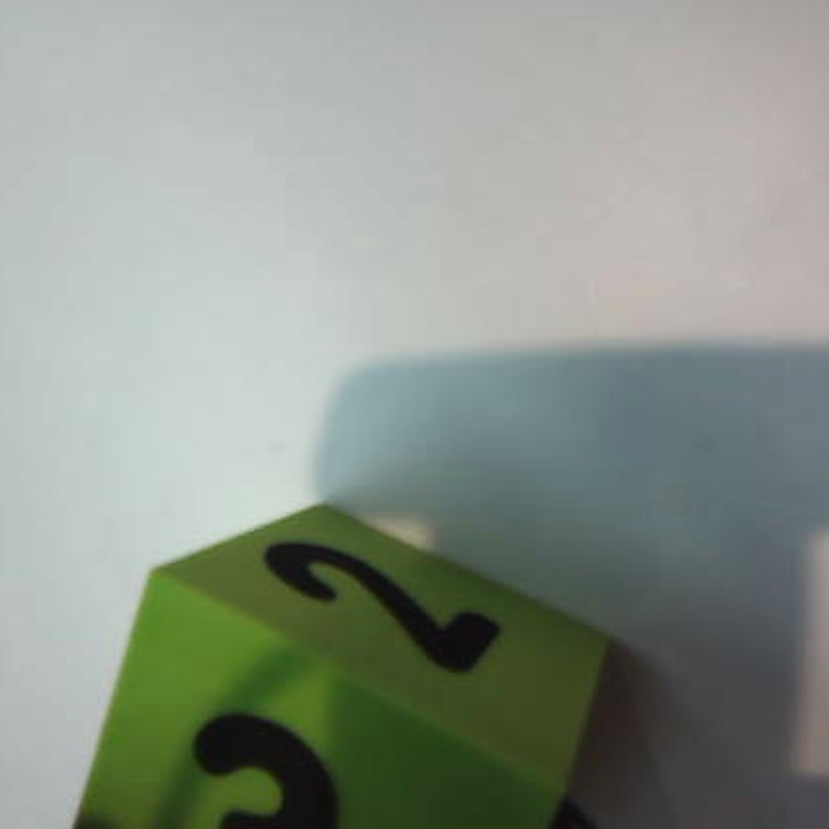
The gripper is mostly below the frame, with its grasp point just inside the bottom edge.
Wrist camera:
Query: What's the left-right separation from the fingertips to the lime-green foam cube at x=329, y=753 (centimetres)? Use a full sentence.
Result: For the fingers to line up with the lime-green foam cube at x=329, y=753, the hand should shift 0.9 cm to the right.
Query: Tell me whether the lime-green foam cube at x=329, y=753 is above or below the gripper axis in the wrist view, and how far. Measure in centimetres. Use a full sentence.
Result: The vertical component of the lime-green foam cube at x=329, y=753's offset from the gripper axis, in the wrist image, is 1.0 cm up.
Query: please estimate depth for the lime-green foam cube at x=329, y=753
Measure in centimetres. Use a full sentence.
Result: Along the camera's viewing axis, the lime-green foam cube at x=329, y=753 is 9.1 cm out.
